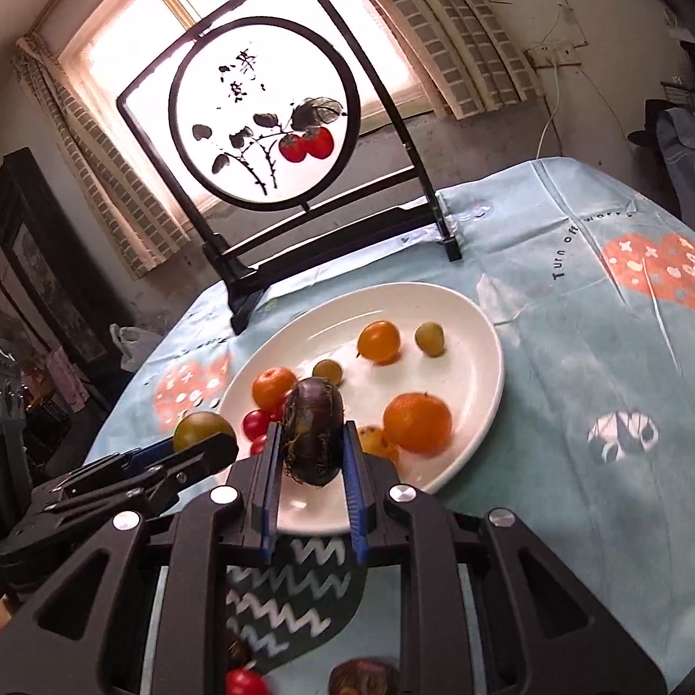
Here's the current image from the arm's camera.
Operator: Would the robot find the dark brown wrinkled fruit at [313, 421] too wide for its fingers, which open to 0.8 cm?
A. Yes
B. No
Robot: A
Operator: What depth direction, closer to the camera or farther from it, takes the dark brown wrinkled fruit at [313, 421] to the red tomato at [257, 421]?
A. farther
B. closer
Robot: A
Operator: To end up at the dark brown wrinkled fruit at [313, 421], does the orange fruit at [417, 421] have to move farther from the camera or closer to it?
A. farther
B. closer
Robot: B
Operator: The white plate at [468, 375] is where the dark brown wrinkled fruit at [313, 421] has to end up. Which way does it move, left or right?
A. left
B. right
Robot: B
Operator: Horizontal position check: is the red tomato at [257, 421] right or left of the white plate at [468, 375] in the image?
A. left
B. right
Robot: A
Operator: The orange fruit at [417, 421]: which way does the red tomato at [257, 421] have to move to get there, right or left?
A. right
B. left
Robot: A
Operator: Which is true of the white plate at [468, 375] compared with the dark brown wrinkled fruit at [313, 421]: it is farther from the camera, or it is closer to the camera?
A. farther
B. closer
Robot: A
